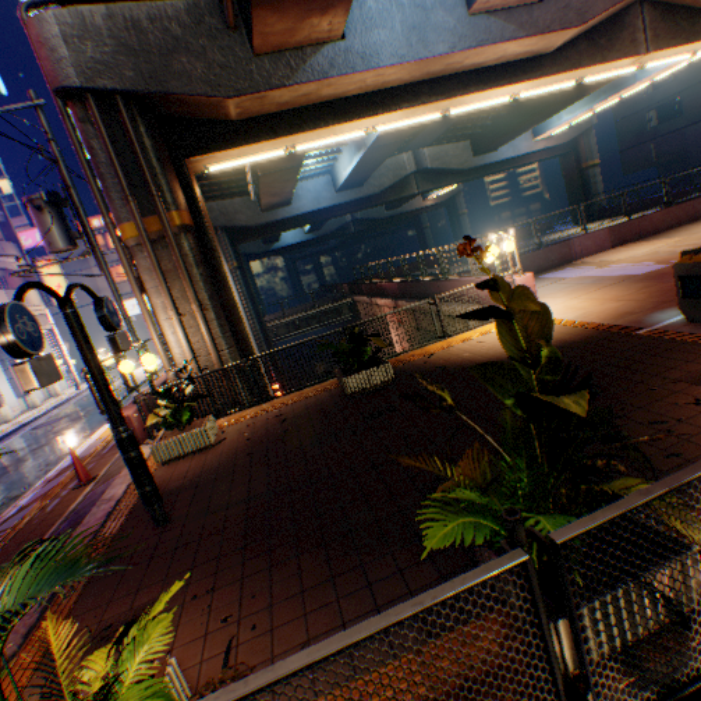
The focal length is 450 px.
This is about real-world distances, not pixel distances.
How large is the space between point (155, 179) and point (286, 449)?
7.22 metres

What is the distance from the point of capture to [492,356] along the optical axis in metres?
9.04

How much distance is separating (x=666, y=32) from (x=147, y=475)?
1883 cm

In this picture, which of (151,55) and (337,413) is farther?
(151,55)

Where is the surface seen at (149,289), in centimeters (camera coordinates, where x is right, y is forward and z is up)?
(-475, 1111, 147)

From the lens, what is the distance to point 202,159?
11816 mm

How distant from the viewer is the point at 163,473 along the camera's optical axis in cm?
844

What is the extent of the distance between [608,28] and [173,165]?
1345cm

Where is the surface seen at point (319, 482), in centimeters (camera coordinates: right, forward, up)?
(-39, 603, -177)

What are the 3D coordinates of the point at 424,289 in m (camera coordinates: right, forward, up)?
(3.37, 19.71, 2.74)

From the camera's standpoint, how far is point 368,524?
4.72 m

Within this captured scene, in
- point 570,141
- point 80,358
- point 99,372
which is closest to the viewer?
point 99,372

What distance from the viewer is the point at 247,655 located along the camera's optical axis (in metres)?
3.57

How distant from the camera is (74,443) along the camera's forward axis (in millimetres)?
15340

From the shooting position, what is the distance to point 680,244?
576 inches

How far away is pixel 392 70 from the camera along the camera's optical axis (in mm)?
10957

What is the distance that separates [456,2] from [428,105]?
2.37m

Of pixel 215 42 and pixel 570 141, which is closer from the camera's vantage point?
pixel 215 42

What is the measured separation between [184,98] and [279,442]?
7883mm

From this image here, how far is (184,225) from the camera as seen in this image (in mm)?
10975

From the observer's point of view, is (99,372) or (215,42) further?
(215,42)

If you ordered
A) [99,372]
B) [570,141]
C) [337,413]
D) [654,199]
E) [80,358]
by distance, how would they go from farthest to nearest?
[80,358] → [570,141] → [654,199] → [337,413] → [99,372]

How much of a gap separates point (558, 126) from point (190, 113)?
97.5 feet
